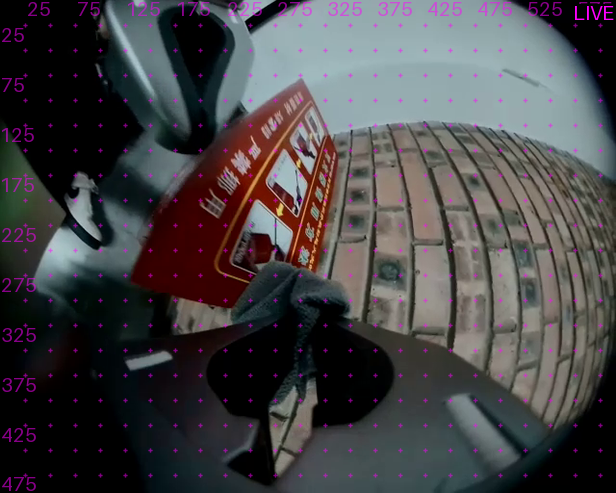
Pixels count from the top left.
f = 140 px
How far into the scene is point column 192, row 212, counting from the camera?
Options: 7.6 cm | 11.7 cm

7.6 cm

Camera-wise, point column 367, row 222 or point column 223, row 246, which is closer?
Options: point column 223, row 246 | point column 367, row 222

point column 223, row 246

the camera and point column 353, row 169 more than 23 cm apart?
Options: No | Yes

Yes

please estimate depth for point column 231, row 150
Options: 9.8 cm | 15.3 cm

9.8 cm

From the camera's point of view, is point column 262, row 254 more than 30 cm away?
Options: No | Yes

No

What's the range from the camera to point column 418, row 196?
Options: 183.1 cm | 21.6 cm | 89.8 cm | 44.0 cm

21.6 cm

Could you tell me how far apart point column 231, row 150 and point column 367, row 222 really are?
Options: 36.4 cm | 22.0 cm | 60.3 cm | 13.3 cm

22.0 cm

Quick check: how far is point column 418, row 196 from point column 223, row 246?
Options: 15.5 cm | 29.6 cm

29.6 cm

